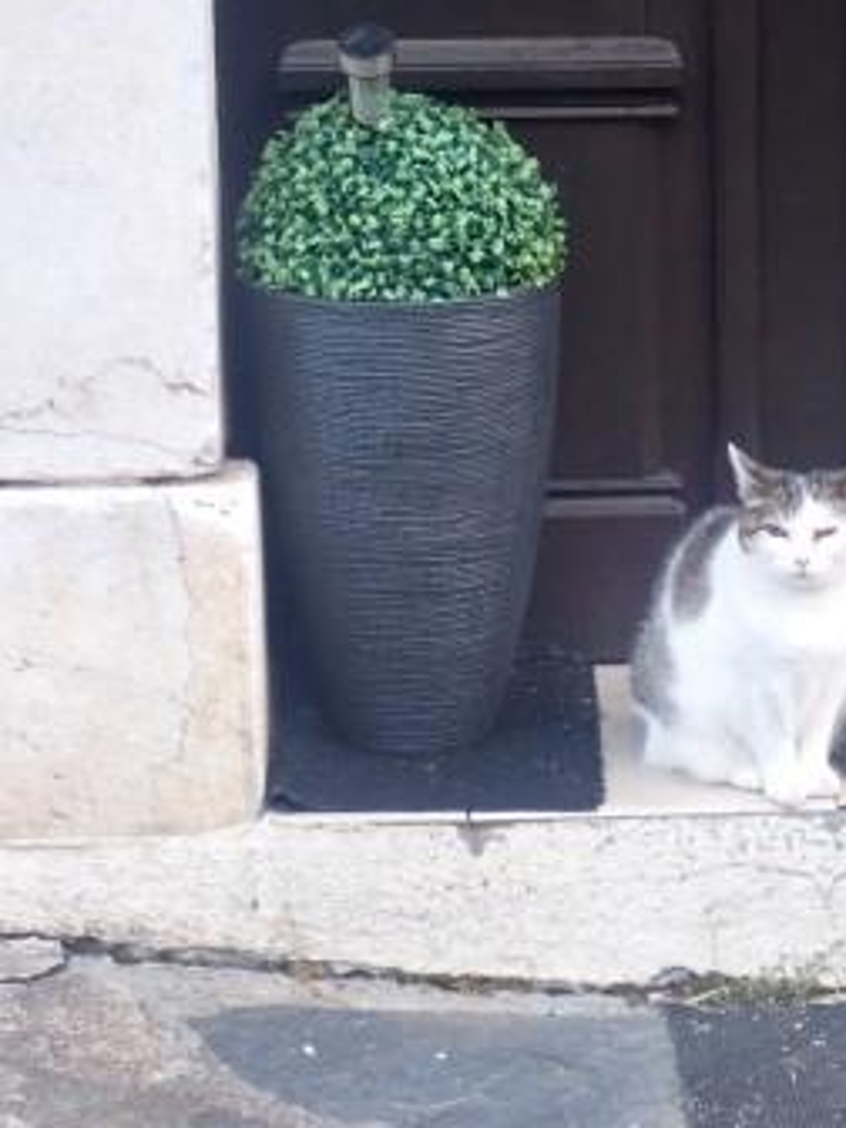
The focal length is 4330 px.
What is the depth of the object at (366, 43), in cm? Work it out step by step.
Edges: (338, 40), (395, 40)
Actual size ~ 5.4 cm
Size in pixels = 395 - 338 = 57 px
Depth = focal length * actual size / size in pixels = 4330 * 5.4 / 57 = 410.2 cm
